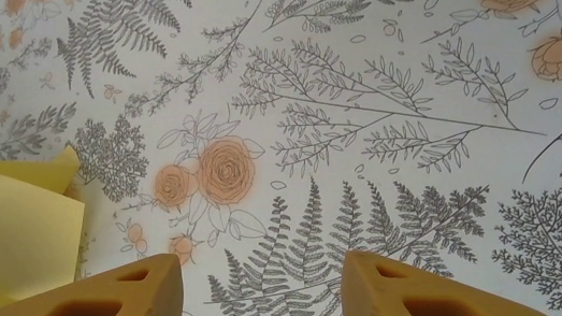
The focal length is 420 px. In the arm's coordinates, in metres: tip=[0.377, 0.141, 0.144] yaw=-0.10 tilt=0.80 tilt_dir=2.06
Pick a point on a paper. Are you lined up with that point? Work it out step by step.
Paper: at (16, 228)
Going straight down, the gripper lands at: (394, 233)
Error right in the picture ≈ -0.245 m
Error up in the picture ≈ -0.002 m
Picture right, in the arm's axes = (cos(yaw), sin(yaw)) = (cos(-0.10), sin(-0.10)) = (0.995, -0.100)
Picture up, in the arm's axes = (-sin(yaw), cos(yaw)) = (0.100, 0.995)
Move = error right · picture right + error up · picture up = -0.245 · (0.995, -0.100) + (-0.002) · (0.100, 0.995) = (-0.244, 0.023) m
Goal = tip + move = (0.377, 0.141) + (-0.244, 0.023) = (0.133, 0.164) m
Length of the move = √((-0.244)² + 0.023²) = 0.245 m
Lined up (within 0.02 m)? 0.245 ≥ 0.02, so no
